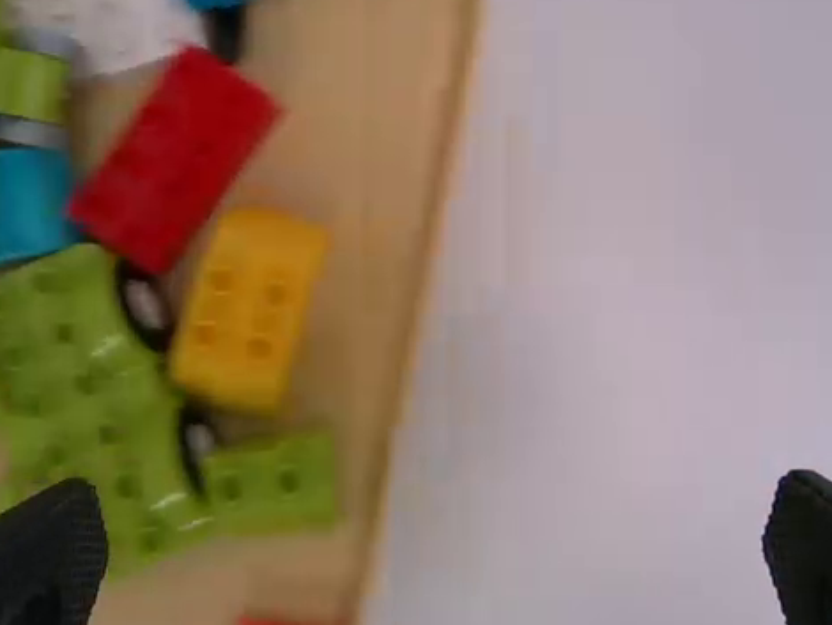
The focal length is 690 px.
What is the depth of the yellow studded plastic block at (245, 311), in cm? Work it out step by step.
True span ≈ 6.1 cm
Endpoints: (219, 405), (274, 211)
Apparent span = √((274 - 219)² + (405 - 211)²) = 202 px
Distance = focal length · true span / apparent span = 690 · 6.1 / 202 = 20.8 cm
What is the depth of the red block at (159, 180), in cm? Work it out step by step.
True span ≈ 6.4 cm
Endpoints: (111, 248), (237, 74)
Apparent span = √((237 - 111)² + (248 - 74)²) = 215 px
Distance = focal length · true span / apparent span = 690 · 6.4 / 215 = 20.5 cm
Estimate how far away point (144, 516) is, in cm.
20.0
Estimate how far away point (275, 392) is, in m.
0.205
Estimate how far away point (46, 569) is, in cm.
8.1
